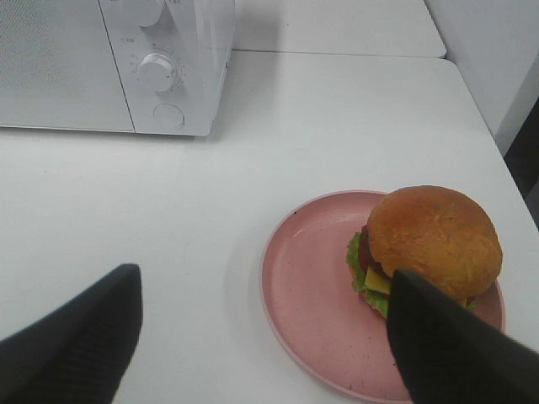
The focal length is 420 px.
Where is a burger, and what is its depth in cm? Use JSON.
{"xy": [434, 236], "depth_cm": 31.0}
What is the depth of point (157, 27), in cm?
41.6
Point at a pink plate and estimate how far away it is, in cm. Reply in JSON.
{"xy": [307, 269], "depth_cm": 39.3}
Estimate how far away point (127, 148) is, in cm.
51.6
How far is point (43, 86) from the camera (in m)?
0.475
